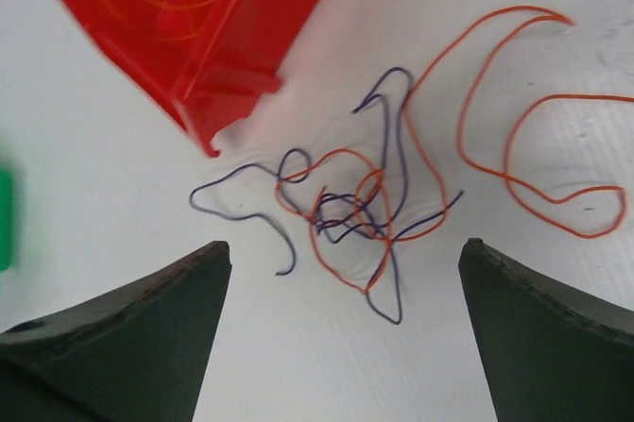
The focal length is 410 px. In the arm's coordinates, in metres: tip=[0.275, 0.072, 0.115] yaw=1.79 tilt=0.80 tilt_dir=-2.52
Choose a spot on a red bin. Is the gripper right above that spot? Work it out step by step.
Red bin: at (203, 35)
Where the gripper would land: (412, 203)
Offset right in the picture ≈ -0.079 m
Offset up in the picture ≈ 0.086 m
Picture right, in the arm's axes = (cos(yaw), sin(yaw)) = (cos(1.79), sin(1.79)) = (-0.217, 0.976)
Picture up, in the arm's axes = (-sin(yaw), cos(yaw)) = (-0.976, -0.217)
Move = offset right × picture right + offset up × picture up = -0.079 × (-0.217, 0.976) + 0.086 × (-0.976, -0.217) = (-0.067, -0.096) m
Target = tip + move = (0.275, 0.072) + (-0.067, -0.096) = (0.208, -0.024) m
Length of the move = √((-0.067)² + (-0.096)²) = 0.117 m
Lined up (within 0.02 m)? 0.117 ≥ 0.02, so no
